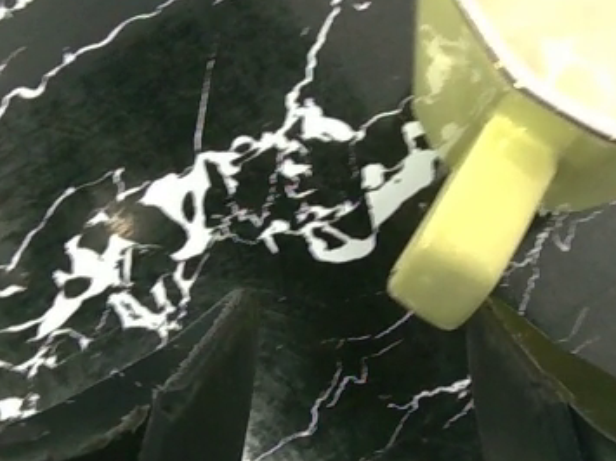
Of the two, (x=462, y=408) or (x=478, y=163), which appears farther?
(x=462, y=408)

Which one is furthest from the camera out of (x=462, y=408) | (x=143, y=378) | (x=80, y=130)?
(x=80, y=130)

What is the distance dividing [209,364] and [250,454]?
11.3 centimetres

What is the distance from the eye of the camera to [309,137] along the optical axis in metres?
0.221

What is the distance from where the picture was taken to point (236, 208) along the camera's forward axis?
0.220 meters

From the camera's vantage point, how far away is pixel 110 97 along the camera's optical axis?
228 mm

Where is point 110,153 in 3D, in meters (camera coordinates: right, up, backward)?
(-0.064, 0.025, -0.225)

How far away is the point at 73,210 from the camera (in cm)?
22.4

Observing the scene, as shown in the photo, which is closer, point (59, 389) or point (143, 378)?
point (143, 378)

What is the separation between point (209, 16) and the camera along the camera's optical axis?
0.750 feet

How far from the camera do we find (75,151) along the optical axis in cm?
22.6

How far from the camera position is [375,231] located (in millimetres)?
215

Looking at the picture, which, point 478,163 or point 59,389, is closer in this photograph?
point 478,163

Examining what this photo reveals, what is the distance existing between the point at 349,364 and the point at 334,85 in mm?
90

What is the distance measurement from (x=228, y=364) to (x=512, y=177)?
60 millimetres

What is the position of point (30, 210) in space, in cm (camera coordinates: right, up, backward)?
(-8.8, 0.6, -22.5)

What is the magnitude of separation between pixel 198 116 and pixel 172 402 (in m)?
0.148

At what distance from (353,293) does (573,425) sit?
13.7cm

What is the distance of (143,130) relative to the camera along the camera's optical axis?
22.5 cm

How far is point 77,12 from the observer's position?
0.233 metres

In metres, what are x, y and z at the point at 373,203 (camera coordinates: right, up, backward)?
(0.021, 0.009, -0.216)

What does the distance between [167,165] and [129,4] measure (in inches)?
2.26

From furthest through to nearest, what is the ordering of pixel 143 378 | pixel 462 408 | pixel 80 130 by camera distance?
pixel 80 130 → pixel 462 408 → pixel 143 378
